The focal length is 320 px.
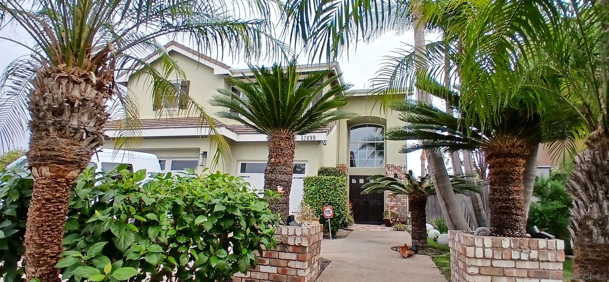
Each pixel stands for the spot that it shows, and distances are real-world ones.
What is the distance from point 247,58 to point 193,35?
30.8 inches

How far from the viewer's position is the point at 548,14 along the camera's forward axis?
9.23ft

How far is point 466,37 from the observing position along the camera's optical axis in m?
3.36

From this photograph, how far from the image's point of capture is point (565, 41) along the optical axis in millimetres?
3461

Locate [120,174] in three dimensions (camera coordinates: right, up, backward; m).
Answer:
(-1.61, -0.29, -2.83)

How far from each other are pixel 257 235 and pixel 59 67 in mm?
2277

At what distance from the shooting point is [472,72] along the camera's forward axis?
11.4 feet

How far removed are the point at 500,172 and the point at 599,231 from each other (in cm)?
179

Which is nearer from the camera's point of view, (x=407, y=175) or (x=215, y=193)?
(x=215, y=193)

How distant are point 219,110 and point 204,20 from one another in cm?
931

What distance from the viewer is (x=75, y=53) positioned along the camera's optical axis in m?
2.74

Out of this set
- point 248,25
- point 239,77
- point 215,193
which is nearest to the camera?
point 215,193

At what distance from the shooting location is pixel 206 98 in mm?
13664

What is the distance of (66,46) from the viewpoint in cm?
273

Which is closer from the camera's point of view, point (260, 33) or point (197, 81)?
point (260, 33)

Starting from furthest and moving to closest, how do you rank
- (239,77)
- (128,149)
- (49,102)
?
(239,77), (128,149), (49,102)

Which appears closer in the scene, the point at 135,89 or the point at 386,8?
the point at 386,8

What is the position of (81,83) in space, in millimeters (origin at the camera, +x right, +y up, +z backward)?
(-1817, 465, -2637)

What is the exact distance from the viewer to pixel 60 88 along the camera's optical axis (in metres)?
2.54

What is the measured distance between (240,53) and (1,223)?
3.09 m

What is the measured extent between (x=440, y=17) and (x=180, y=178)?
4.11m

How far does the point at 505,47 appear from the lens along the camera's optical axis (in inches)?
122

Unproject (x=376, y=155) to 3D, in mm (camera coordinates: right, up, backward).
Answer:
(3654, -733, -16453)
